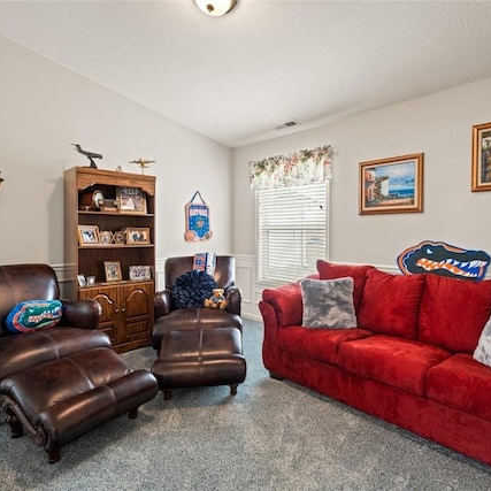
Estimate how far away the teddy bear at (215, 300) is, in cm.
338.7
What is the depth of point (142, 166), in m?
3.772
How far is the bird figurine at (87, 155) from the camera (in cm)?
331.2
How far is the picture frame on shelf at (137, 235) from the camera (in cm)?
368.1
